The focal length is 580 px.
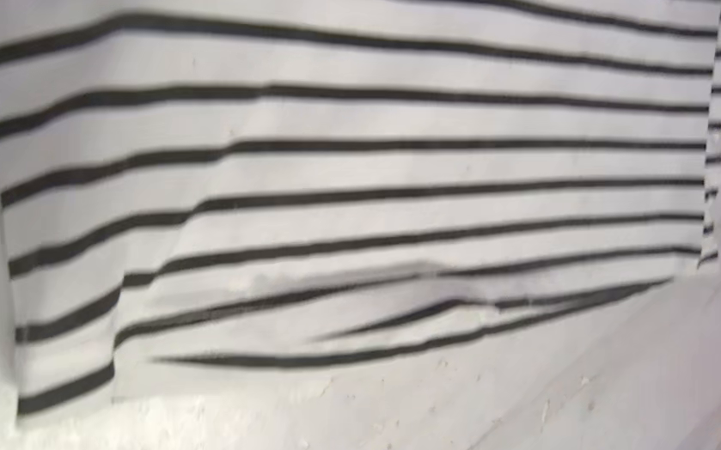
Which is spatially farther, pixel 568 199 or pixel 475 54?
pixel 568 199

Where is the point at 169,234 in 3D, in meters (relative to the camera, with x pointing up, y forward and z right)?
(-0.003, 0.186, -0.064)

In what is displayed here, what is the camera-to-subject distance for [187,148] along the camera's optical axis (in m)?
0.19

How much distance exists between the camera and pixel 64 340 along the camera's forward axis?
0.14 meters

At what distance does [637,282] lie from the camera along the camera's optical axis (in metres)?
0.38

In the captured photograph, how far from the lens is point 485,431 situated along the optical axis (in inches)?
12.11

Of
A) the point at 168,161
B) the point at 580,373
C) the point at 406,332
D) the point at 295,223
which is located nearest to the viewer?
the point at 168,161

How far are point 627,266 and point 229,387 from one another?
0.812ft

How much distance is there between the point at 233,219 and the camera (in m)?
0.20

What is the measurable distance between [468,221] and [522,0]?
0.09 metres

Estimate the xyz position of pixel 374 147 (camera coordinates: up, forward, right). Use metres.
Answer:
(0.028, 0.239, 0.003)

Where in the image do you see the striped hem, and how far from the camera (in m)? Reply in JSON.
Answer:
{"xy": [286, 301], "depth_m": 0.221}

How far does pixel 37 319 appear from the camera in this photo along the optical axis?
0.14 meters

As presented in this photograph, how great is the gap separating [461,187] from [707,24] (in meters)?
0.20

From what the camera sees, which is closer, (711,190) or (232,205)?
(232,205)

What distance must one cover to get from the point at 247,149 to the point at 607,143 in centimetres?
20.9

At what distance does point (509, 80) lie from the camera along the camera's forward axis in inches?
11.19

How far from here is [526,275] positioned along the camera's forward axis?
0.31 m
